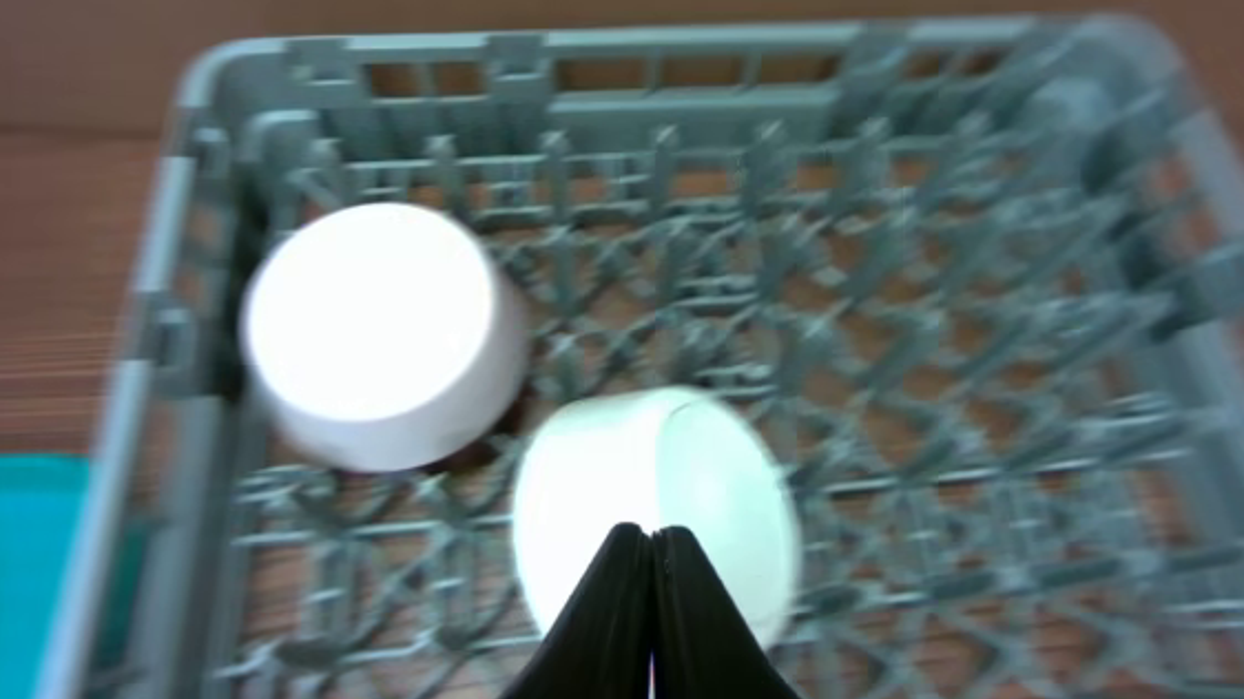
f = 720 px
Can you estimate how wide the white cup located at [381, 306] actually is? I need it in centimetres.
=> 10.2 centimetres
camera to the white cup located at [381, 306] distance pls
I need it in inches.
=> 11.4 inches
